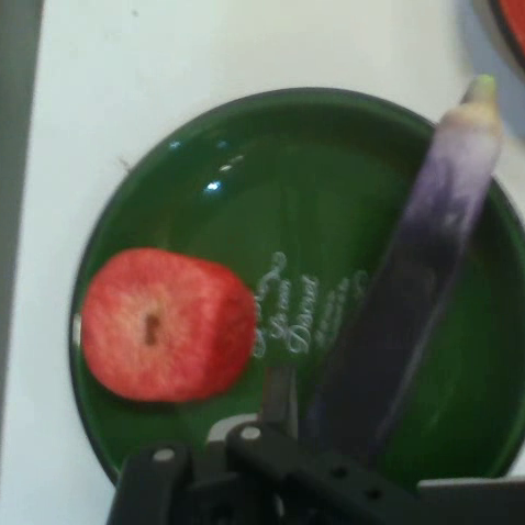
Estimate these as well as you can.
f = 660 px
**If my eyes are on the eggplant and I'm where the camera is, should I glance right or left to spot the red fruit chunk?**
left

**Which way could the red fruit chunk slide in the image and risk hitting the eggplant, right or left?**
right

